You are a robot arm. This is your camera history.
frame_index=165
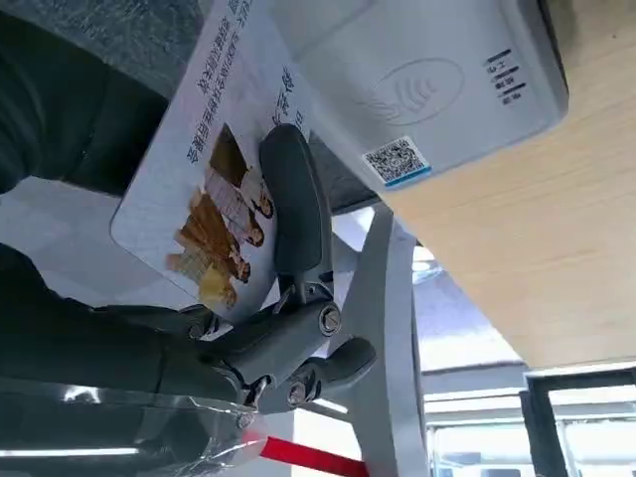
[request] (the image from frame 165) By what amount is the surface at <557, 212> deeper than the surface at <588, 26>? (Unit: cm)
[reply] 10
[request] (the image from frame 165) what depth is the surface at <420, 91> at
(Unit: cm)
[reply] 15
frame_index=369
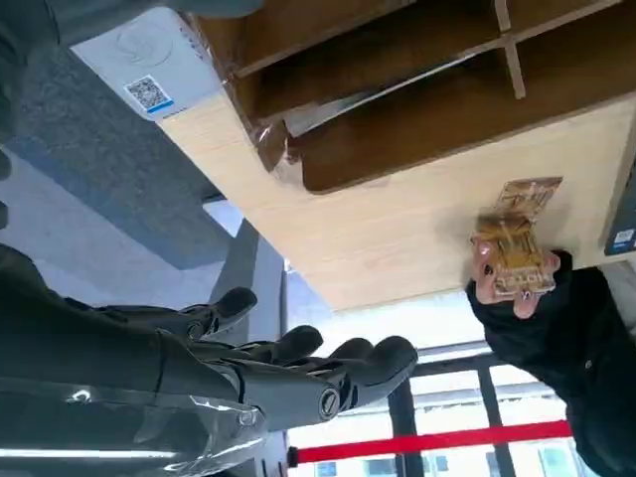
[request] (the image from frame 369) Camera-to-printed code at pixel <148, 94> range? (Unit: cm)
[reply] 27
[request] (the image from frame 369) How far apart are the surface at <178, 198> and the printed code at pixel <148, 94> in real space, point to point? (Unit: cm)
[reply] 138
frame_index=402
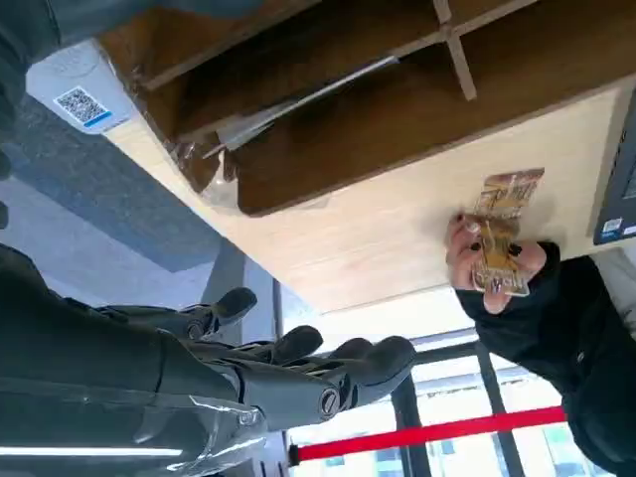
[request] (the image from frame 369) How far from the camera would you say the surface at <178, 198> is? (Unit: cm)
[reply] 159
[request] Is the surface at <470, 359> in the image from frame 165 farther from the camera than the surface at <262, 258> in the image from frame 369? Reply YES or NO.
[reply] YES
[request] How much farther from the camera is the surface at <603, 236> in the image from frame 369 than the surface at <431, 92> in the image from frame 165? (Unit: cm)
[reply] 37
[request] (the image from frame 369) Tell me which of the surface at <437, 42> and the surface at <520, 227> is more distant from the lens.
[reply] surface at <520, 227>
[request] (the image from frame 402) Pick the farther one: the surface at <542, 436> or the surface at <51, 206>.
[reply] surface at <542, 436>
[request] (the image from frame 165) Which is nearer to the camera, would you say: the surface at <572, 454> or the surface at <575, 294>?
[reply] surface at <575, 294>
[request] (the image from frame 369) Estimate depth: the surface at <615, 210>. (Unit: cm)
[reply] 48
